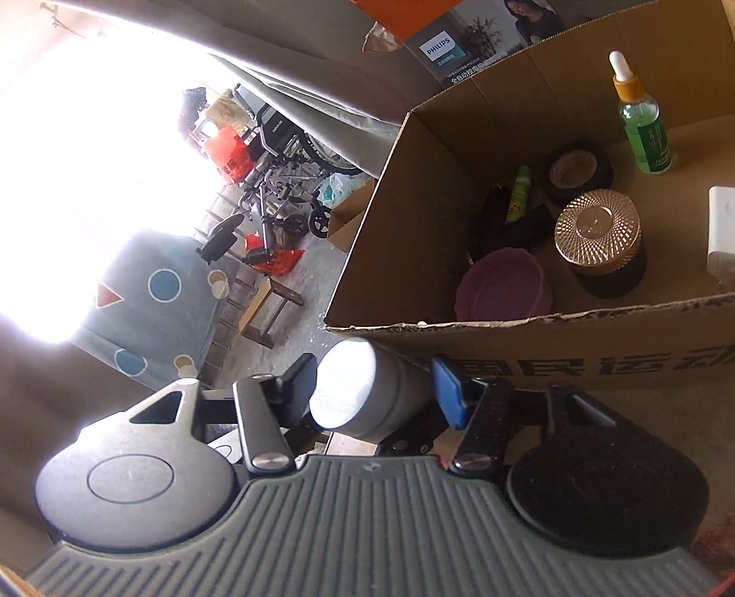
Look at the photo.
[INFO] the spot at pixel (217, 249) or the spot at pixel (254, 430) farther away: the spot at pixel (217, 249)
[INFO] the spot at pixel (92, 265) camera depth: 1.66 meters
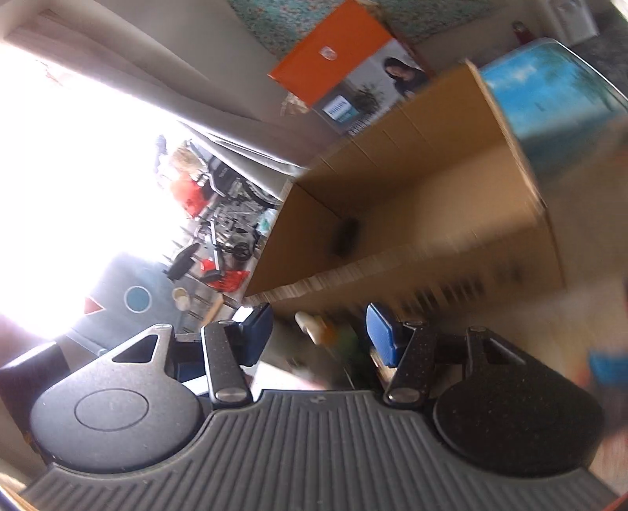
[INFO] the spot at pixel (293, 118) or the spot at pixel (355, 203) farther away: the spot at pixel (293, 118)
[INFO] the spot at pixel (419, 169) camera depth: 0.41 meters
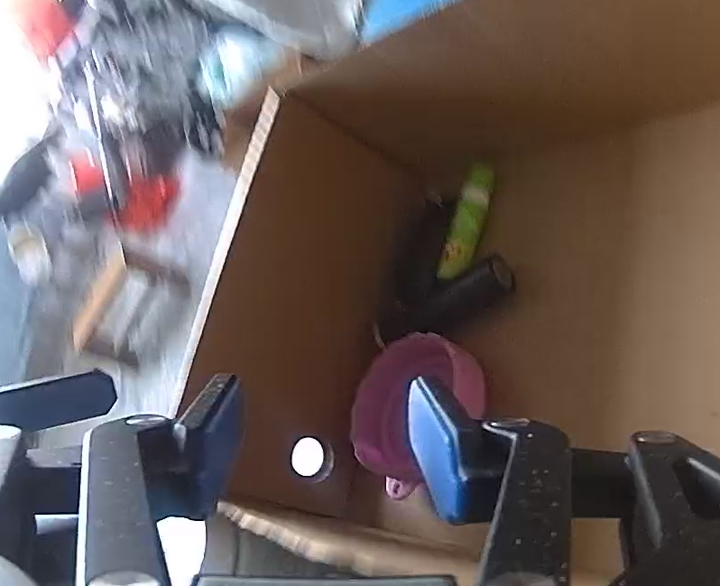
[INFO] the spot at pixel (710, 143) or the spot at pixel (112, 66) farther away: the spot at pixel (112, 66)
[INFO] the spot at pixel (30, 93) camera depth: 2.18 meters
